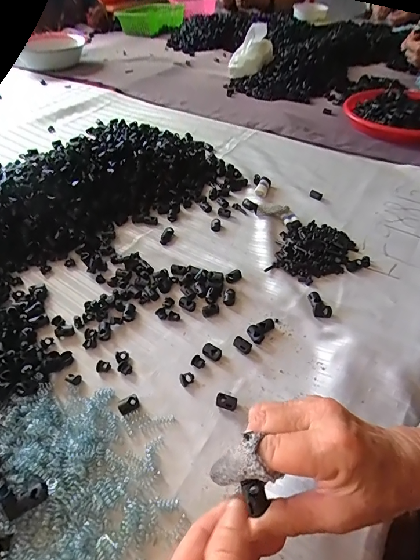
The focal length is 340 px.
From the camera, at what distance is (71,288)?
43.5 centimetres

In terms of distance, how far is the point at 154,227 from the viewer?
0.513 metres

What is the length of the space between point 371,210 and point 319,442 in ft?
1.298

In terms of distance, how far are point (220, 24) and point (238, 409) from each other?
1.219 m

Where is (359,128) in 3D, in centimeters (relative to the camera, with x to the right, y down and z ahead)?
(26.4, -26.7, 60.3)

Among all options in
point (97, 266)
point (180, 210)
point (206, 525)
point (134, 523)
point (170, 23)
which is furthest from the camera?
point (170, 23)

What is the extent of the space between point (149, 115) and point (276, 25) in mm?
556

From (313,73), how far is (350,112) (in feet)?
0.655

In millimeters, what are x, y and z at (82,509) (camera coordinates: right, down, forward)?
(-98, 177, 262)

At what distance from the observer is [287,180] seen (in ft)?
1.847

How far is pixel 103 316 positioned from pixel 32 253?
0.508 ft

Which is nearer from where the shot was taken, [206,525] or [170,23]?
[206,525]

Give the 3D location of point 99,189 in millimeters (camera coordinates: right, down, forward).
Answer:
(-167, -137, 516)

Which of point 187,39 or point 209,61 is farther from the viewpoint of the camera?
point 187,39

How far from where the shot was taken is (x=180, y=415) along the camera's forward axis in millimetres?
320

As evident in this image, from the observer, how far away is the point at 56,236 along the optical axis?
1.542ft

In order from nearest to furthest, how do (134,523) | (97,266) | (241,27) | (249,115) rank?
1. (134,523)
2. (97,266)
3. (249,115)
4. (241,27)

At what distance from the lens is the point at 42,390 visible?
1.074ft

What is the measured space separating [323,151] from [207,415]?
19.54 inches

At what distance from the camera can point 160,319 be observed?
1.304 ft

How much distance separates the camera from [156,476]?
28.2cm

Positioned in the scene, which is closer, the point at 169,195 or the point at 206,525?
the point at 206,525

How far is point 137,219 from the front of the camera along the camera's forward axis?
520 millimetres
